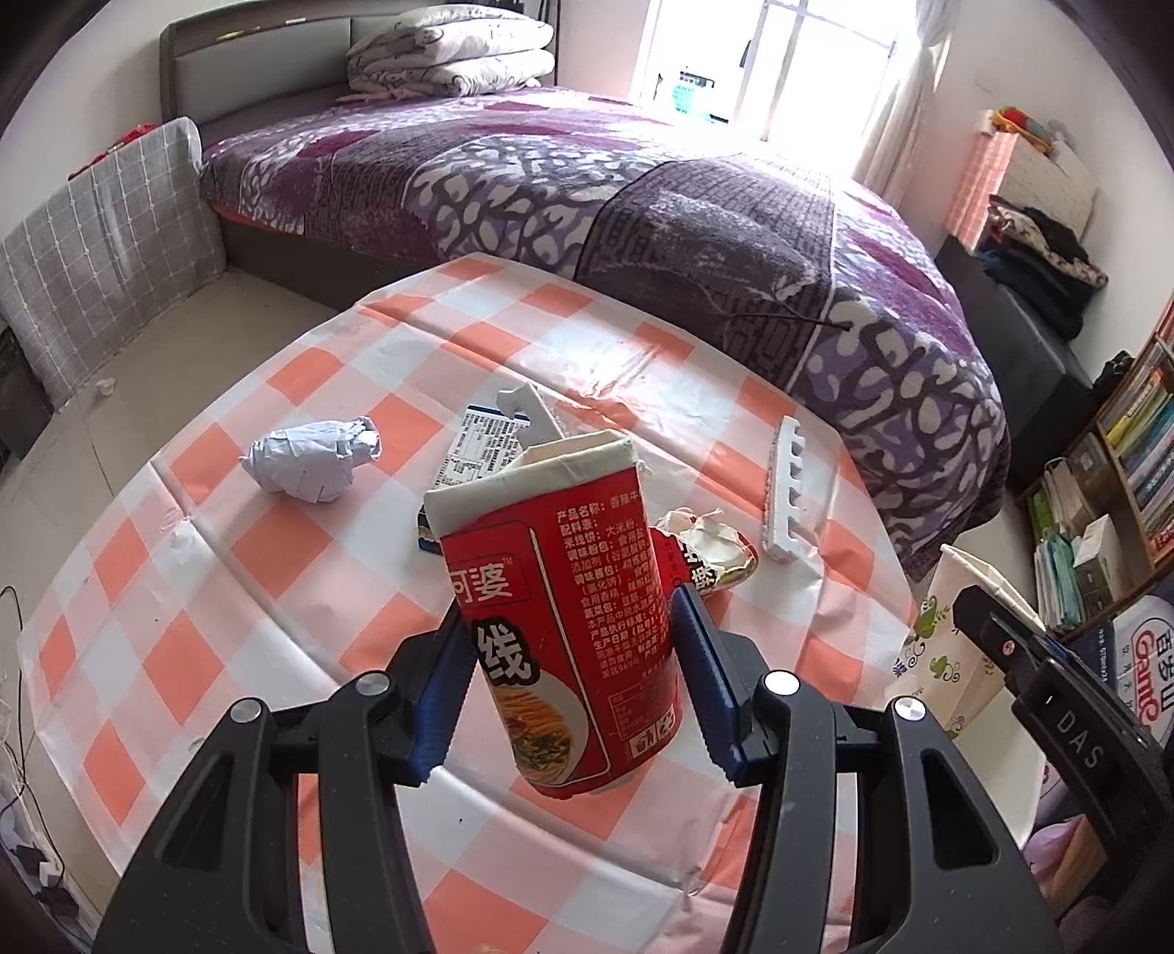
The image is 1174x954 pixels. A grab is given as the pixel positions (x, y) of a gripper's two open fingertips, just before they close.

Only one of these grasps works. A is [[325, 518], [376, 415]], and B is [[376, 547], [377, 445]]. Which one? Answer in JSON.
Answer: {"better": "A", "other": "finger_hits_object"}

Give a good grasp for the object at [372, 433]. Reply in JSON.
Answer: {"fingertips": [[302, 516], [381, 422]]}

